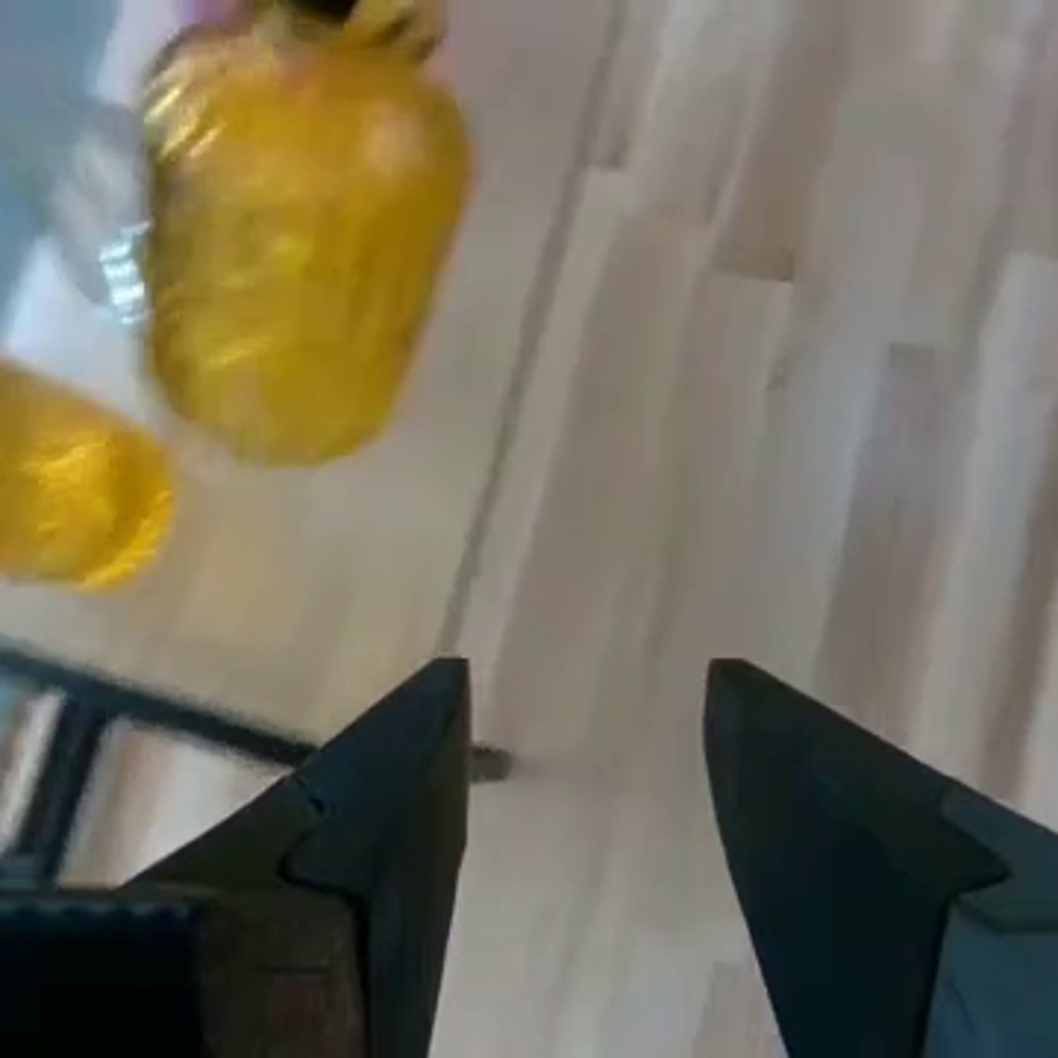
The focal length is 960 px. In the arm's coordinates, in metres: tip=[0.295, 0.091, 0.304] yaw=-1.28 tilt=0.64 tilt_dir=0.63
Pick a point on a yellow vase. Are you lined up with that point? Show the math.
Yellow vase: at (304, 121)
Going straight down, the gripper lands at: (722, 755)
Error right in the picture ≈ -0.051 m
Error up in the picture ≈ 0.100 m
Picture right, in the arm's axes = (cos(yaw), sin(yaw)) = (cos(-1.28), sin(-1.28)) = (0.287, -0.958)
Picture up, in the arm's axes = (-sin(yaw), cos(yaw)) = (0.958, 0.287)
Move = error right · picture right + error up · picture up = -0.051 · (0.287, -0.958) + 0.100 · (0.958, 0.287) = (0.081, 0.078) m
Target = tip + move = (0.295, 0.091) + (0.081, 0.078) = (0.376, 0.169) m
Length of the move = √(0.081² + 0.078²) = 0.112 m
Lined up (within 0.02 m)? 0.112 ≥ 0.02, so no
